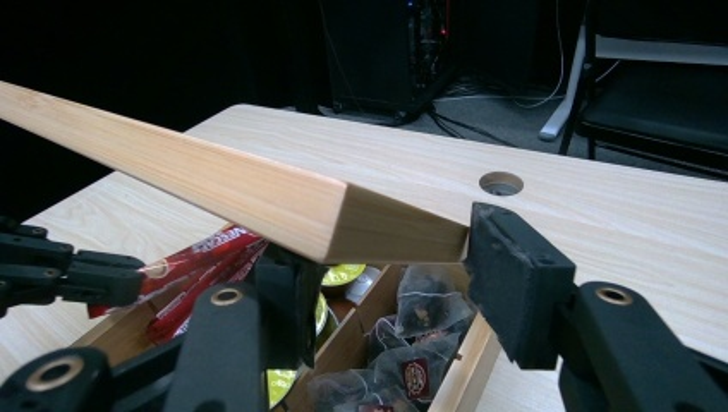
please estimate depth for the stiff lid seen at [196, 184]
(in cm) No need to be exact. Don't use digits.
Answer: Seven centimetres
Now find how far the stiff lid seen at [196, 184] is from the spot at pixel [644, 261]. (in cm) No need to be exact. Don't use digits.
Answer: Thirty-eight centimetres
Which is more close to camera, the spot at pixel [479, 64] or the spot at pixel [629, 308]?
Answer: The spot at pixel [629, 308]
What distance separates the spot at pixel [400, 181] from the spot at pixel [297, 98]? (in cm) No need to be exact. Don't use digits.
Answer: One hundred sixty-two centimetres
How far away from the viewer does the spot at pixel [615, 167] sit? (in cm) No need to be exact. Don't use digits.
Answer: Forty-four centimetres
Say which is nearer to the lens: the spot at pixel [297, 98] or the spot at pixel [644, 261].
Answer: The spot at pixel [644, 261]
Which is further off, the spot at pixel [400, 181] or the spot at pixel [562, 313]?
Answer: The spot at pixel [400, 181]
